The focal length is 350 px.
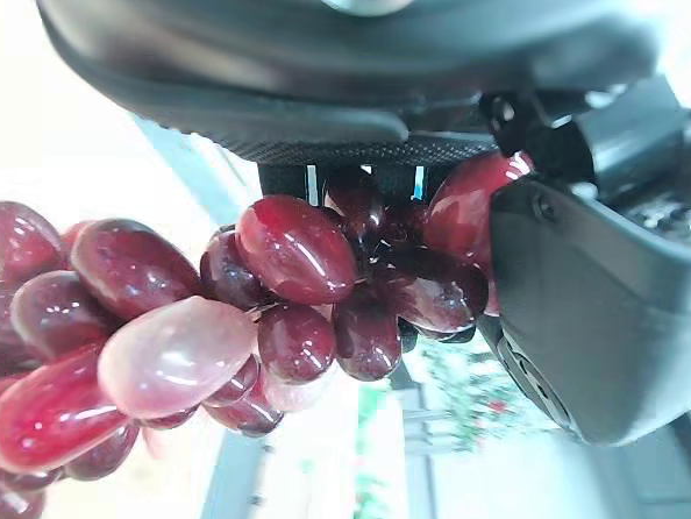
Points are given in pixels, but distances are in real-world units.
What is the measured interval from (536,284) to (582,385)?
0.026 metres

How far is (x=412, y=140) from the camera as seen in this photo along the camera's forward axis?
2.68 inches

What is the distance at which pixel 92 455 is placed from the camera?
95mm

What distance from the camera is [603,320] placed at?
0.210 ft

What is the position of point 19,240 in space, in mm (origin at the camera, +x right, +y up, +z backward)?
(-93, 5, -104)

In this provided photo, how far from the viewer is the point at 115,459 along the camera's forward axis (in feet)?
0.344

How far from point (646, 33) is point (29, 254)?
14.5 centimetres

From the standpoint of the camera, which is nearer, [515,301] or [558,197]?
[558,197]

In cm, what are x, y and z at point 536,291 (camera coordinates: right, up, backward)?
(4.2, -0.7, -7.6)

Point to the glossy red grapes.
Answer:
[258, 320]

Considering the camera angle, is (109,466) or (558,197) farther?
(109,466)

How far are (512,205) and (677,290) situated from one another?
0.095 feet

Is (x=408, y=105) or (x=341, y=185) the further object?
(x=341, y=185)

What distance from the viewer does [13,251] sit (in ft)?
0.339

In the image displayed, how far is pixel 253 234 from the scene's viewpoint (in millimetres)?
81

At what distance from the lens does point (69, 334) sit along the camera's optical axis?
7.7 centimetres

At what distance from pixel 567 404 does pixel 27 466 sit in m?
0.114

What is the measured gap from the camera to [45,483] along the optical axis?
0.312 ft
